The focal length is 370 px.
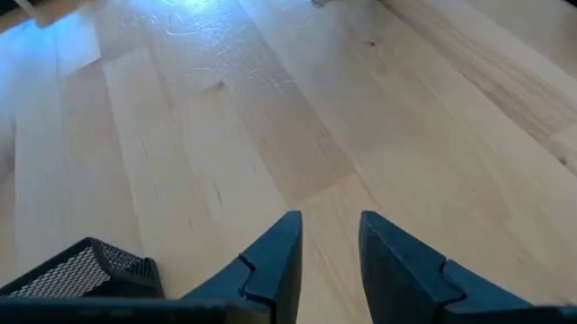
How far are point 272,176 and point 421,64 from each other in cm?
12.7

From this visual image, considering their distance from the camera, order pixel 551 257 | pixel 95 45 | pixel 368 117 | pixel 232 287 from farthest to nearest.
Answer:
pixel 95 45 > pixel 368 117 > pixel 551 257 > pixel 232 287

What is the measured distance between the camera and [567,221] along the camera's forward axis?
0.574ft

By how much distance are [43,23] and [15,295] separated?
358mm

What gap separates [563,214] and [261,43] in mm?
238

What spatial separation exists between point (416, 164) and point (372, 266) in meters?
0.137

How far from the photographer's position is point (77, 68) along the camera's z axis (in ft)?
1.181

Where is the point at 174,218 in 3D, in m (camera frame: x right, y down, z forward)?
(-0.075, 0.037, 0.241)

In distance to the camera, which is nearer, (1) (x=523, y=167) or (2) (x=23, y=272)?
(1) (x=523, y=167)

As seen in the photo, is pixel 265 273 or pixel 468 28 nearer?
pixel 265 273

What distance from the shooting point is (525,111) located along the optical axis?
21.0 cm

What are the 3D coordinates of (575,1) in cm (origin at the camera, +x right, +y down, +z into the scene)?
(19.3, -10.8, 24.0)

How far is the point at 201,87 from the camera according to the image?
0.974 ft

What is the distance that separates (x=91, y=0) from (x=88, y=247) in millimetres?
352

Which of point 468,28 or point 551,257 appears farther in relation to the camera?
point 468,28

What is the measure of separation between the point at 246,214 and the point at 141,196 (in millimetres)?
83

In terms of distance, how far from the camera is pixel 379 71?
0.834 ft

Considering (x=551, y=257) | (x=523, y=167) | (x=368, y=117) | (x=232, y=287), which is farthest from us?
(x=368, y=117)

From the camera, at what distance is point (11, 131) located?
33.8cm

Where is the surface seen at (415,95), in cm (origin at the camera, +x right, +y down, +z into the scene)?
(8.3, -4.3, 23.6)

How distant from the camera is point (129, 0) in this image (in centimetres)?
39.8

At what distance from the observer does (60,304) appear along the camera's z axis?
0.035 meters

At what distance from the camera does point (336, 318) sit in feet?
0.601
